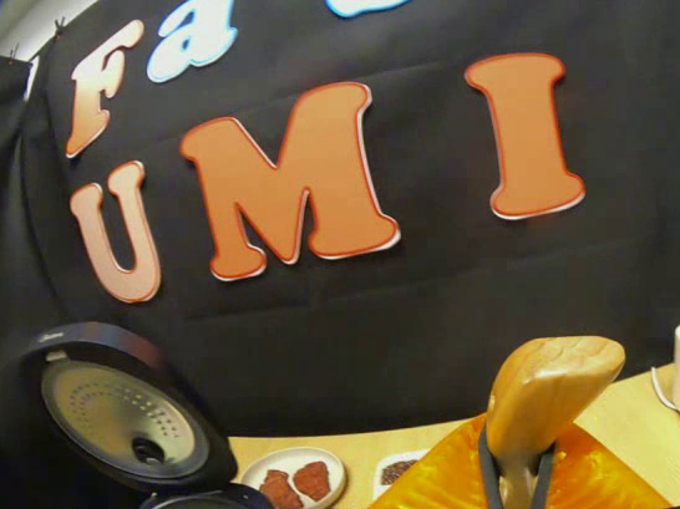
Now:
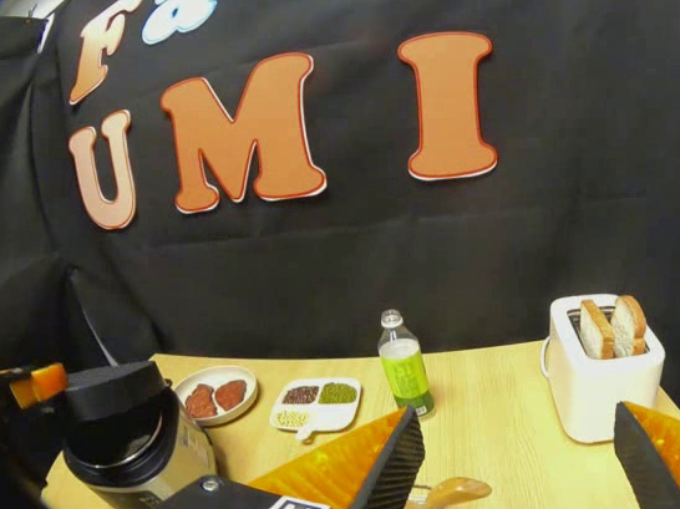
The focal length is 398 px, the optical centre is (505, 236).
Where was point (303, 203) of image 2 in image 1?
[371, 259]
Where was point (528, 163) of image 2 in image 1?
[614, 191]
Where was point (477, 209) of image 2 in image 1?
[567, 246]
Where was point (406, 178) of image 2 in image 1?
[489, 219]
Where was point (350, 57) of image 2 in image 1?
[409, 85]
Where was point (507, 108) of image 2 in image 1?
[587, 134]
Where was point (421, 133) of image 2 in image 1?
[502, 167]
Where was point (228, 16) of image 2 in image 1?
[253, 46]
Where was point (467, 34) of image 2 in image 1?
[537, 55]
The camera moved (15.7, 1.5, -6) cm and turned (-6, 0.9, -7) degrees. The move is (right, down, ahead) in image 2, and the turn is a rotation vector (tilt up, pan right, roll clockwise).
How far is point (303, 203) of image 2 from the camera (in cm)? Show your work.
Match in image 1: (371, 259)
Lens distortion: too large to triangulate
Estimated depth ≈ 68.5 cm
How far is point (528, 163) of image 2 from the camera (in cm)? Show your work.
Match in image 1: (614, 191)
Lens distortion: too large to triangulate
Estimated depth ≈ 73.4 cm
